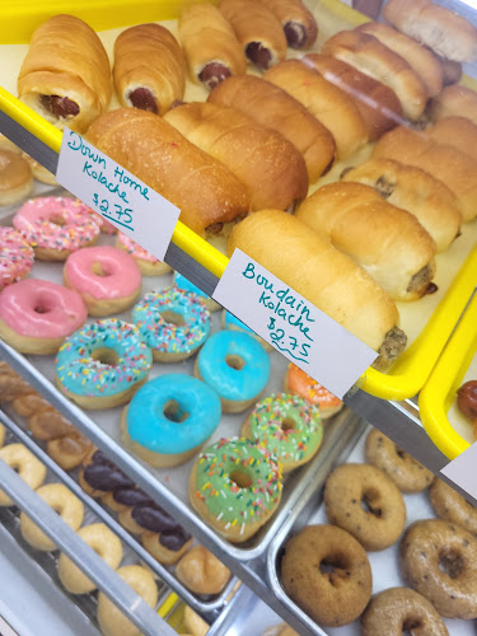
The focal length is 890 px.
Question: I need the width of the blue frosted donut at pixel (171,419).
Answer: 8.8 cm.

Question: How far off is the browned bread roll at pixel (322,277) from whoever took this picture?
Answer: 56.7 cm.

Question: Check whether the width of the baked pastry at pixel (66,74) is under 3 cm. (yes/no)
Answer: No.

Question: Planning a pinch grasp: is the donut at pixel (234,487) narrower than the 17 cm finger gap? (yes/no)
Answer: Yes.

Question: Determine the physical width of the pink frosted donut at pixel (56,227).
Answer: 8.8 cm.

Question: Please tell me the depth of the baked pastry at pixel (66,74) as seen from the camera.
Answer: 65.1 cm.

